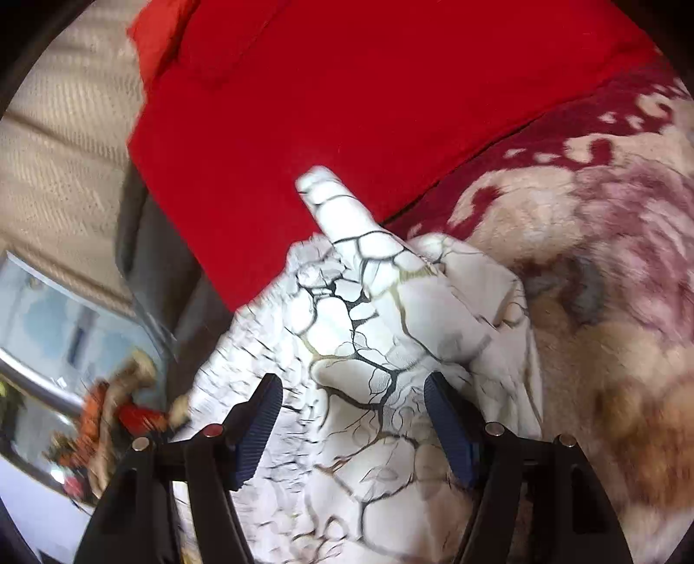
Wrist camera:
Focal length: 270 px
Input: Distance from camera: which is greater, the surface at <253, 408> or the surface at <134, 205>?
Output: The surface at <134, 205>.
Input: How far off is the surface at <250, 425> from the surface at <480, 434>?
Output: 3.0 inches.
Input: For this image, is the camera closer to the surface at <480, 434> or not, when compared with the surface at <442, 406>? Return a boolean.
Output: True
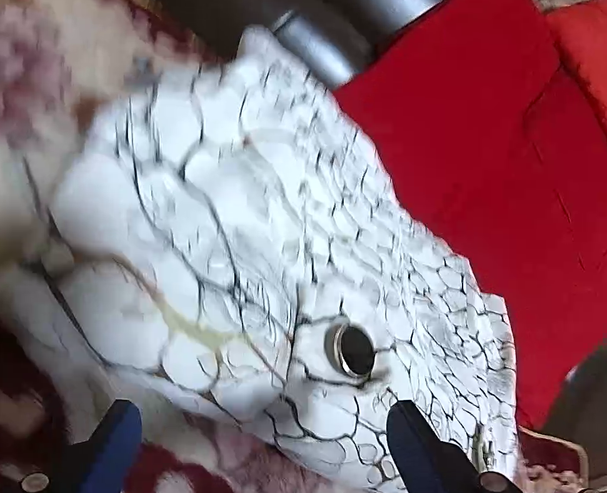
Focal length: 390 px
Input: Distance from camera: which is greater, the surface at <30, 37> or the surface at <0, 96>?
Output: The surface at <30, 37>.
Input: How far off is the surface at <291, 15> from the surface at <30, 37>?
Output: 13.5 inches.
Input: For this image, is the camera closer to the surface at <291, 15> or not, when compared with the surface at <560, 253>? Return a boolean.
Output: True
